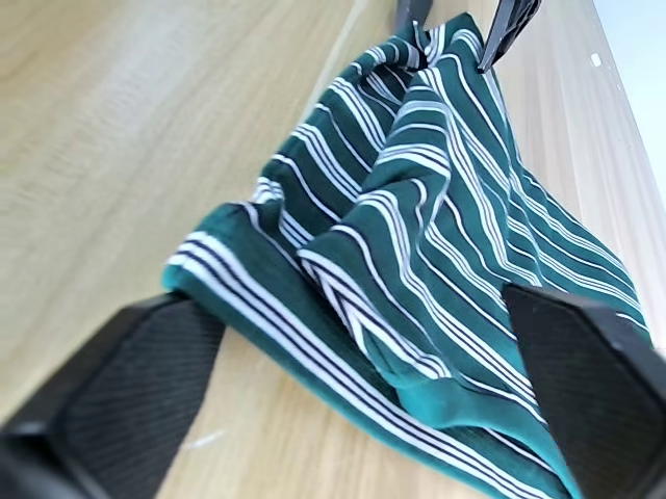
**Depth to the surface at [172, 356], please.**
Somewhere near 6.7 centimeters.

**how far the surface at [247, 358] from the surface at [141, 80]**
Somewhere around 10.7 centimeters.

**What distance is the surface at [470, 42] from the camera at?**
Close to 20.8 centimeters.

